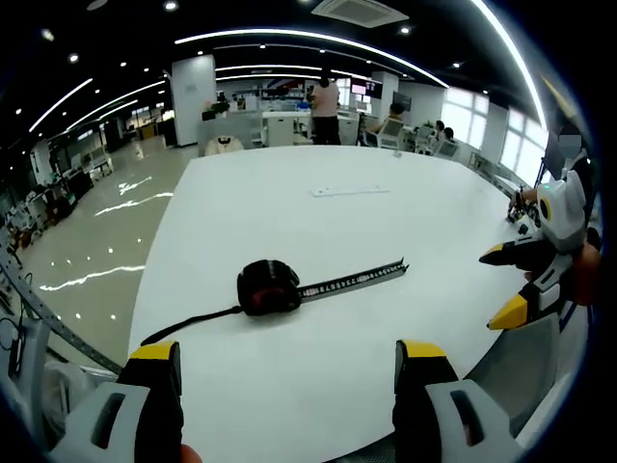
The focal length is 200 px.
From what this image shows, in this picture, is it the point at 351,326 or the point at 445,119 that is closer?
the point at 351,326

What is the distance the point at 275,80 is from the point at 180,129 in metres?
3.173

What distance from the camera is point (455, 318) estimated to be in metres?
0.281

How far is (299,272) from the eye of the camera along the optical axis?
0.367m

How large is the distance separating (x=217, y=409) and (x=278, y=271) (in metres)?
0.207

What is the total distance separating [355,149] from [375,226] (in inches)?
31.48

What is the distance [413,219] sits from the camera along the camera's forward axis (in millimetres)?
524

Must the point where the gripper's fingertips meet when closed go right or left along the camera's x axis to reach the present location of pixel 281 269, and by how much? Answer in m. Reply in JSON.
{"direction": "left", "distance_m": 0.024}

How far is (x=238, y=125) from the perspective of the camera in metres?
1.459

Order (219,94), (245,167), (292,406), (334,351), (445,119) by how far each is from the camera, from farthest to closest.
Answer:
(219,94) > (445,119) > (245,167) > (334,351) > (292,406)

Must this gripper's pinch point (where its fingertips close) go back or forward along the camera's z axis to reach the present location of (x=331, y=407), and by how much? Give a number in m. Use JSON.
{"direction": "forward", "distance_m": 0.079}

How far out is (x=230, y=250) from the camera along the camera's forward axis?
0.405 m

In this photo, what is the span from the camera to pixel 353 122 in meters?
3.364

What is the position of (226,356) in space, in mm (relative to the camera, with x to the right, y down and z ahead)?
(-99, 156, 243)

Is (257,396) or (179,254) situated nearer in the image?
(257,396)

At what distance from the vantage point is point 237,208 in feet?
1.720

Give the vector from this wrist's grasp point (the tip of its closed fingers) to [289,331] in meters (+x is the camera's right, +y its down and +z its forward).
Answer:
(-0.014, 0.068, 0.165)

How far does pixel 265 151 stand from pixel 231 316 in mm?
869

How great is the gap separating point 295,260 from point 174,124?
586.8 centimetres

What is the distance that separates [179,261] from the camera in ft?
1.222

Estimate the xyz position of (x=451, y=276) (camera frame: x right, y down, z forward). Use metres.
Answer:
(0.350, 0.072, 0.361)

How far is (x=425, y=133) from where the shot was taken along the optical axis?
3384mm

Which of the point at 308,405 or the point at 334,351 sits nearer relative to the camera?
the point at 308,405

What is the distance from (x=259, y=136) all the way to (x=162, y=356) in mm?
3323

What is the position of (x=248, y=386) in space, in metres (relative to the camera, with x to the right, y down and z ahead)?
(-0.063, 0.184, 0.214)

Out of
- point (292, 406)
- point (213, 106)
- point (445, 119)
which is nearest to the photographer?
point (292, 406)

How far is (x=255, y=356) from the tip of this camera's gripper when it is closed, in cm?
17.4
